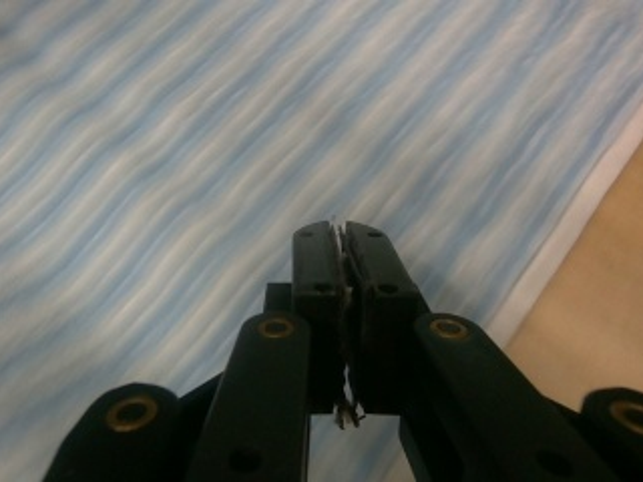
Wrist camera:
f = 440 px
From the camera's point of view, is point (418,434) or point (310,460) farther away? point (310,460)
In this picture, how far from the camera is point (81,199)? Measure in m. 0.145
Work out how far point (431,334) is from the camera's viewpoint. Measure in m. 0.073
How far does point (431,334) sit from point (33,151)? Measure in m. 0.153
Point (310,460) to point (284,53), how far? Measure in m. 0.140
